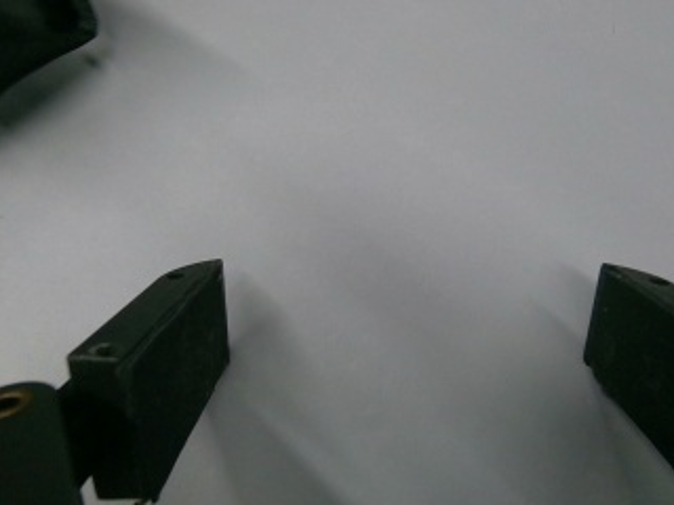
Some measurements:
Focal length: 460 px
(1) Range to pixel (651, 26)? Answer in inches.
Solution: 5.9 inches
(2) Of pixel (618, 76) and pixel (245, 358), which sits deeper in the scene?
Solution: Pixel (618, 76)
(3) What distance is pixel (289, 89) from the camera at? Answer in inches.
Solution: 5.6 inches
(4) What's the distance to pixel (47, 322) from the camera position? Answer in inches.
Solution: 4.2 inches
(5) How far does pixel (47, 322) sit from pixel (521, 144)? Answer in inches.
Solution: 5.1 inches
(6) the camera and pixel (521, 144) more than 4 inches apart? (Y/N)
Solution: Y
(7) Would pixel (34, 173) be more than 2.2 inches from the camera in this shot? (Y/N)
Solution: Y
